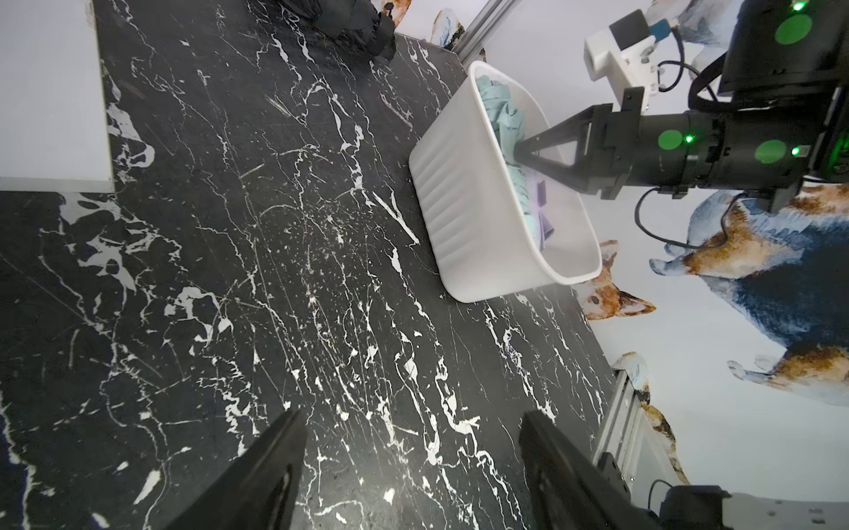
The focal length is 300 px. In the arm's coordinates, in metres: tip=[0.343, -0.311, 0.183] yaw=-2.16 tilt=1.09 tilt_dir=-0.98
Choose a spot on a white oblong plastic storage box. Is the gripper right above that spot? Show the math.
White oblong plastic storage box: at (491, 260)
Going straight down, the gripper lands at: (275, 427)
Error right in the image: about 0.152 m
Error up in the image: about 0.138 m
Image right, in the arm's axes = (cos(yaw), sin(yaw)) = (cos(-2.16), sin(-2.16)) = (-0.556, -0.831)
Image up, in the arm's axes = (-sin(yaw), cos(yaw)) = (0.831, -0.556)
Move = error right * image right + error up * image up = 0.152 * (-0.556, -0.831) + 0.138 * (0.831, -0.556) = (0.030, -0.203) m
Goal = tip + move = (0.343, -0.311) + (0.030, -0.203) = (0.373, -0.514) m
Length of the move = sqrt(0.030^2 + (-0.203)^2) = 0.205 m
Lined up (within 0.02 m)? 0.205 >= 0.02, so no
